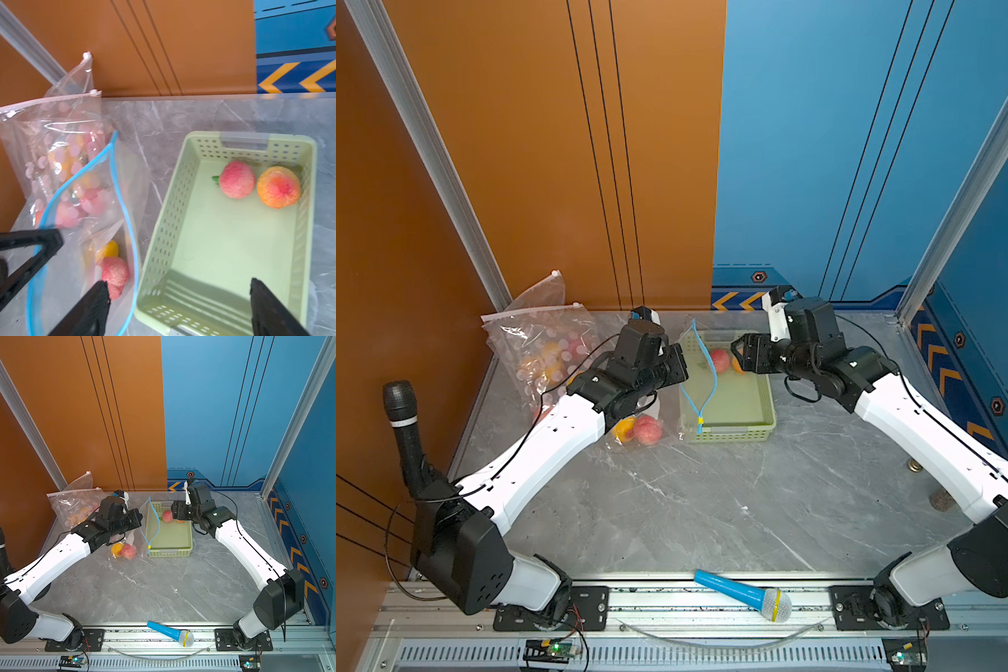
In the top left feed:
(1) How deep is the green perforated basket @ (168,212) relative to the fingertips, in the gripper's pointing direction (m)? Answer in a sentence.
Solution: Ignoring sideways offset, the green perforated basket @ (168,212) is ahead of the fingertips along the approach axis by 0.223 m.
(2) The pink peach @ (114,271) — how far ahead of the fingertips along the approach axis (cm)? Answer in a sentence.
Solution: Measured along the approach axis, the fingertips are short of the pink peach @ (114,271) by 18.8 cm.
